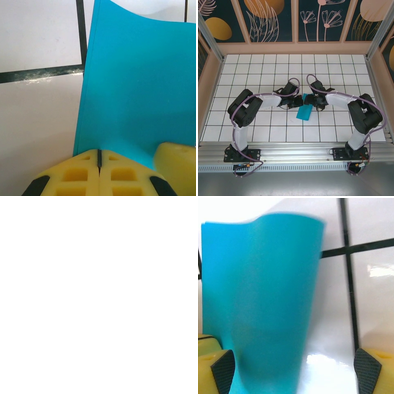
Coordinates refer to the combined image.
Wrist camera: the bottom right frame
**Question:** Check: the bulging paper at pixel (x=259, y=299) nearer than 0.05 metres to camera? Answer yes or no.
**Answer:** No.

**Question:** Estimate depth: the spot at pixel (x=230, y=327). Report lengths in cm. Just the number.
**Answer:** 11.2

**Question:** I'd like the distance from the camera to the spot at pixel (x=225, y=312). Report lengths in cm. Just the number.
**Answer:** 11.3

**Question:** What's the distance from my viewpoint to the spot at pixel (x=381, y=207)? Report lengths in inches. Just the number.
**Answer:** 3.2

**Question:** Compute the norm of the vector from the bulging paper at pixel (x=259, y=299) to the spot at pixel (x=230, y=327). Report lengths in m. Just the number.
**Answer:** 0.042

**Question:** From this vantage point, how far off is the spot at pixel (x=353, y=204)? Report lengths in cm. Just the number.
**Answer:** 8.3

